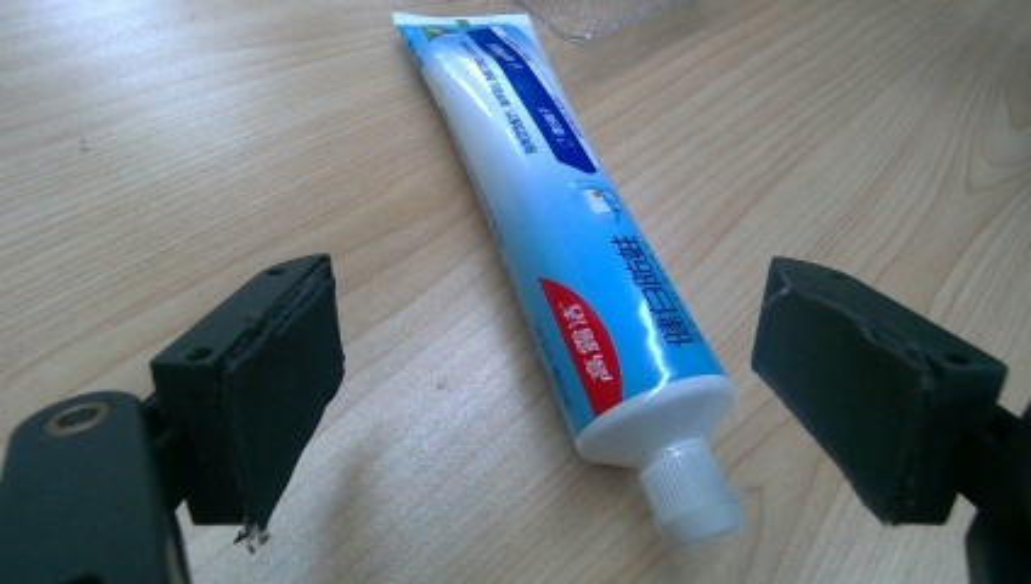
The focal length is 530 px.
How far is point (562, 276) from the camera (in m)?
0.127
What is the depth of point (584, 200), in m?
0.136
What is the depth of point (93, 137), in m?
0.168
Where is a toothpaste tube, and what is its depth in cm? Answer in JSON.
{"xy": [643, 385], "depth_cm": 10.8}
